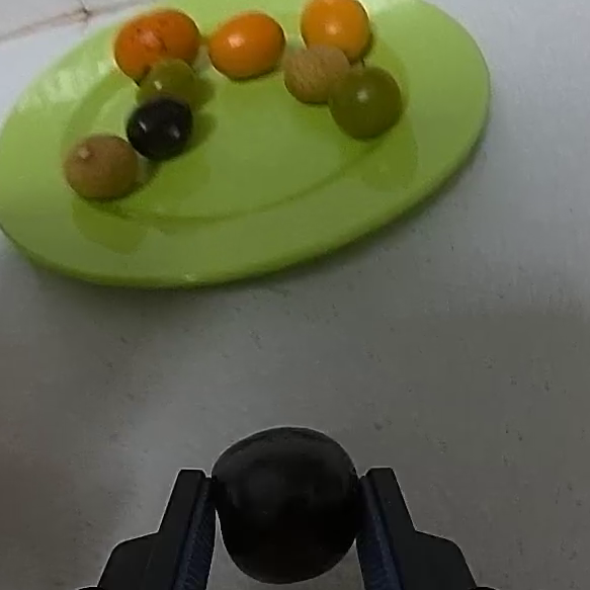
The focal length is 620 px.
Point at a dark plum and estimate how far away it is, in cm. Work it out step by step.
Pixel: (285, 502)
Edge pixels: (219, 523), (361, 485)
Size in the image = sqrt((361 - 219)^2 + (523 - 485)^2) = 147 px
Physical size: about 2.6 cm
Depth = focal length * physical size / size in the image = 620 * 2.6 / 147 = 11.0 cm
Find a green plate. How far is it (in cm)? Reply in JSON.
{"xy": [406, 200], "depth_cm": 18.9}
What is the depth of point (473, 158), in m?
0.223
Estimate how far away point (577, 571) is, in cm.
13.3
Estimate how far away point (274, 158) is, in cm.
23.3
